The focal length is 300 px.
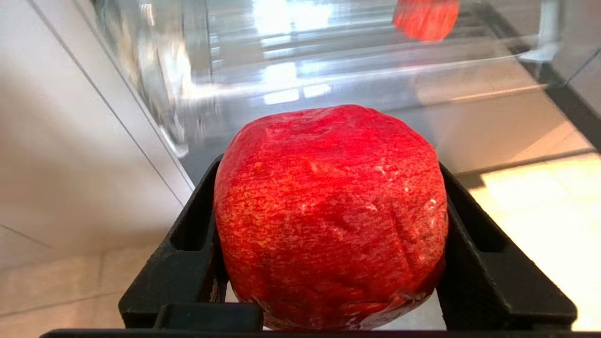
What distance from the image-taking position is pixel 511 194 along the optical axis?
1232mm

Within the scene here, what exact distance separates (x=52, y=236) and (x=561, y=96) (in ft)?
3.970

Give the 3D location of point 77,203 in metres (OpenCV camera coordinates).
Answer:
(-0.584, 0.088, 0.780)

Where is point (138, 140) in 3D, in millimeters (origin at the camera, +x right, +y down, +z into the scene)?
(-349, -63, 643)

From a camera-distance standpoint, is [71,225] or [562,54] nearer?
[562,54]

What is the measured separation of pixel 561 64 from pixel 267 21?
1.300 feet

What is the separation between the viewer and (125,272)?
3.395ft

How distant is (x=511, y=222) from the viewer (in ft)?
3.839

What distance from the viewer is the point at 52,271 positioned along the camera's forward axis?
1033mm

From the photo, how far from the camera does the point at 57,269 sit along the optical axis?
1.036m

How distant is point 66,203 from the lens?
76.9cm

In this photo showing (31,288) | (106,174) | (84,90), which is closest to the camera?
(84,90)

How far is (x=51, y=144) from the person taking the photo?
597 mm

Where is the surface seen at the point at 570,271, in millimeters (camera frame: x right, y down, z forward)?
(970, 368, 1077)

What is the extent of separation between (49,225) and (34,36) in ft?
2.033

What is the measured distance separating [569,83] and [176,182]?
804mm

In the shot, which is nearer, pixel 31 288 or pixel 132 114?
pixel 132 114

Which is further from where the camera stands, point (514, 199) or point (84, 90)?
point (514, 199)

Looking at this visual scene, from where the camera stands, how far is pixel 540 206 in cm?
120.8

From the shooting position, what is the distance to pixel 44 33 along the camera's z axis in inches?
16.90

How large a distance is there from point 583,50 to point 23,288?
1.515 metres

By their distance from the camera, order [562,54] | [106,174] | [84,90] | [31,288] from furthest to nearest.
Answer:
[31,288], [106,174], [84,90], [562,54]

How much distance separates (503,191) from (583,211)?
1.014 ft
